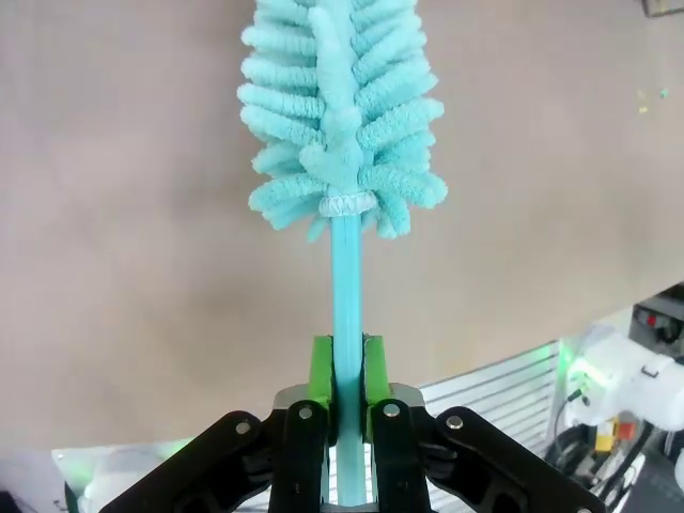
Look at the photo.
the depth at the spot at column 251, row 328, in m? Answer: 0.299 m
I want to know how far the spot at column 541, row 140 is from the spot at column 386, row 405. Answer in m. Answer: 0.339 m
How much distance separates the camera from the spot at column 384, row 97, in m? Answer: 0.111 m
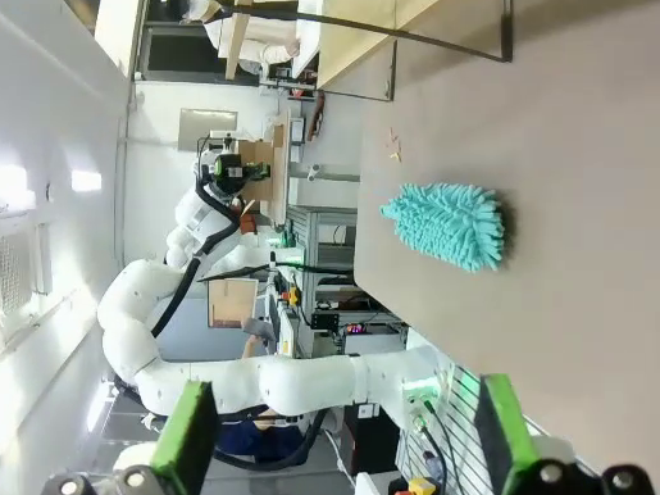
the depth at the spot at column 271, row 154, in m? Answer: 2.583 m
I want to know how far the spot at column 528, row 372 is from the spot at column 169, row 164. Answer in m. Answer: 6.152 m
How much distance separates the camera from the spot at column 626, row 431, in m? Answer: 0.338 m
